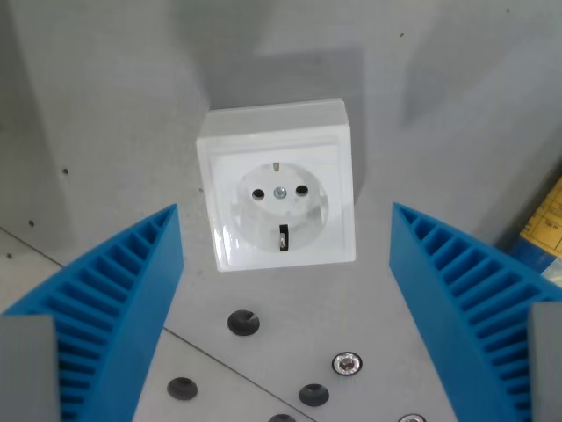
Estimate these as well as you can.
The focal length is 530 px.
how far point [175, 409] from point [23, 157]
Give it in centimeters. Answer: about 17.4 cm
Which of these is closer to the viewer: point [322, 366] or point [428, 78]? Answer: point [428, 78]
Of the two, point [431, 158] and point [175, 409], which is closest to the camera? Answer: point [431, 158]
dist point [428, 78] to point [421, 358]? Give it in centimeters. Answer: about 16.1 cm
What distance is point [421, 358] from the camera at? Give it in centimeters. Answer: about 31.1 cm
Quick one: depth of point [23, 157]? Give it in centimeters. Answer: about 26.3 cm
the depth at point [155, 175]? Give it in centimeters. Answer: about 26.5 cm
